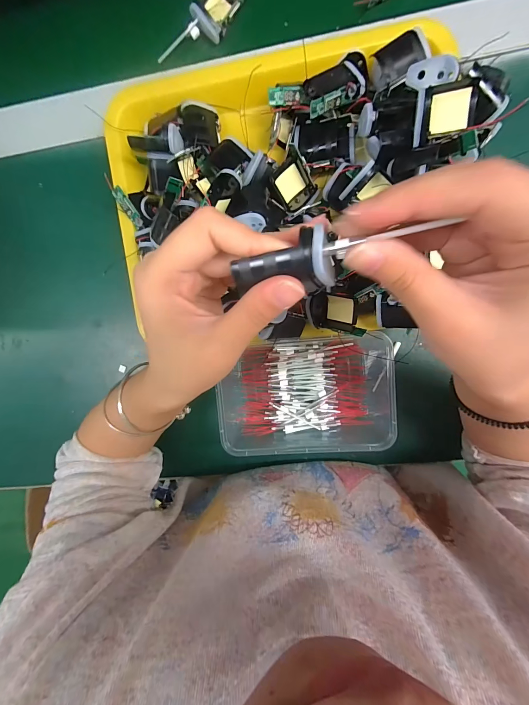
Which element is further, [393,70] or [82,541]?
[393,70]

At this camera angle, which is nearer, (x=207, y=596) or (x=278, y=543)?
(x=207, y=596)

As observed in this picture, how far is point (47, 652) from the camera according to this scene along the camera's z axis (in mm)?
164

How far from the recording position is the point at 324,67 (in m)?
0.257

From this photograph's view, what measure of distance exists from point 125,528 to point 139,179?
328mm

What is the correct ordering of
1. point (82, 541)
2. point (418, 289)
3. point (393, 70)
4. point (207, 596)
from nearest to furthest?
1. point (418, 289)
2. point (207, 596)
3. point (82, 541)
4. point (393, 70)

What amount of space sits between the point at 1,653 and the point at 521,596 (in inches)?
11.99

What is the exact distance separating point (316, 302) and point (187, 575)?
23.6 centimetres

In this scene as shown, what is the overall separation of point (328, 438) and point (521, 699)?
19.2 centimetres

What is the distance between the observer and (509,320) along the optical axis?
0.109m

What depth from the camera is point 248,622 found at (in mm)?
172

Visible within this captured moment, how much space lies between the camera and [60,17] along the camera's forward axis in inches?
16.59

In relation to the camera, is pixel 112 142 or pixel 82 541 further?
pixel 112 142

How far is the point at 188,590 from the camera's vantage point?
0.632 ft

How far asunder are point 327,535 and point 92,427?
0.211 m

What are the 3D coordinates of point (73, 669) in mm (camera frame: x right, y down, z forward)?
(-106, 176, 163)

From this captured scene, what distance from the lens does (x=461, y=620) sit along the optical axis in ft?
0.528

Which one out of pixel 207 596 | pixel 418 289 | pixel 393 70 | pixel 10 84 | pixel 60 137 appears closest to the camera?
pixel 418 289

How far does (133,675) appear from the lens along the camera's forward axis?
15.9 cm

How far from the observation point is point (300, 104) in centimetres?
26.8

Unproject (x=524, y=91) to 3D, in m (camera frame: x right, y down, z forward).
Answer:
(0.246, -0.247, 0.277)

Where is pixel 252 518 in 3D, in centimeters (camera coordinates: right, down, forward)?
(-1.0, 13.8, 24.3)

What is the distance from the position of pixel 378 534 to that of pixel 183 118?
408 mm
